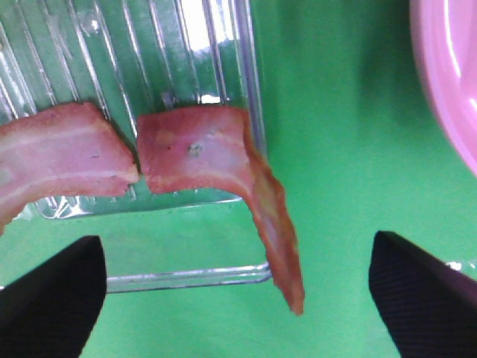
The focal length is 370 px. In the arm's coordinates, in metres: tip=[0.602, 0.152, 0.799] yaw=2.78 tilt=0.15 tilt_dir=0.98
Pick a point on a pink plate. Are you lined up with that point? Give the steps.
Pink plate: at (443, 24)
Where the gripper would land: (240, 164)
Error right in the image ≈ 0.070 m
Error up in the image ≈ 0.067 m
Image right, in the arm's axes = (cos(yaw), sin(yaw)) = (cos(2.78), sin(2.78)) = (-0.935, 0.354)
Image up, in the arm's axes = (-sin(yaw), cos(yaw)) = (-0.354, -0.935)
Move = error right * image right + error up * image up = 0.070 * (-0.935, 0.354) + 0.067 * (-0.354, -0.935) = (-0.089, -0.038) m
New position = tip + move = (0.602, 0.152) + (-0.089, -0.038) = (0.513, 0.114) m
Distance to move = sqrt((-0.089)^2 + (-0.038)^2) = 0.097 m
Lined up (within 0.02 m)? 0.097 >= 0.02, so no
